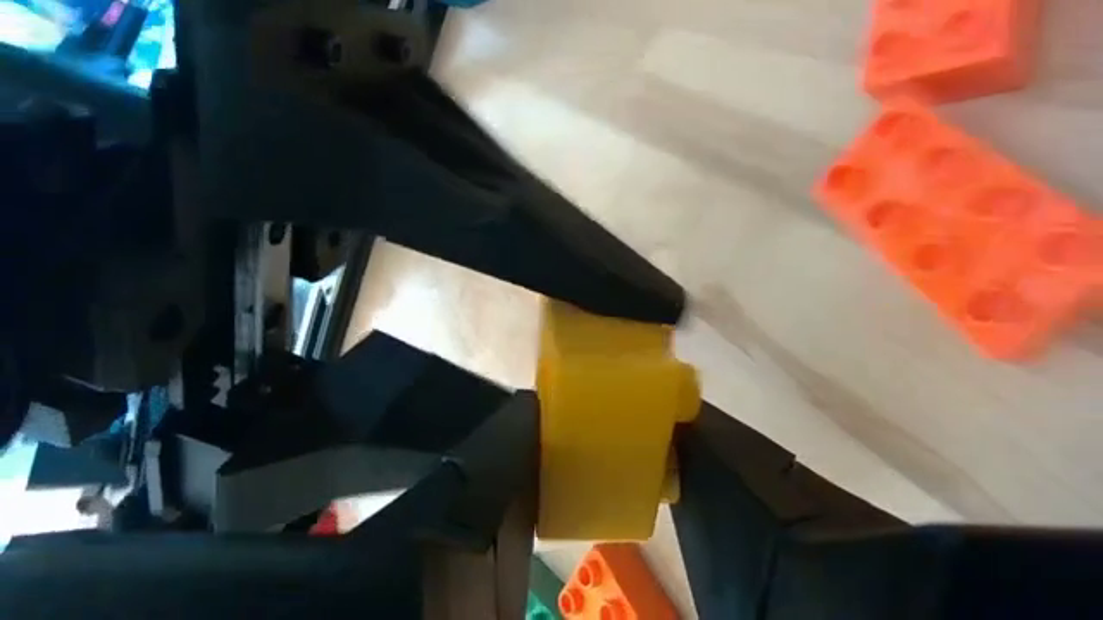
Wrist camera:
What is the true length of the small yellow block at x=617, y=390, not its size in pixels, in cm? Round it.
4 cm
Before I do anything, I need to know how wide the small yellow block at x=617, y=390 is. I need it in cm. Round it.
2 cm
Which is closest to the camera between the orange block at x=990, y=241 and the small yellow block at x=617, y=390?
the small yellow block
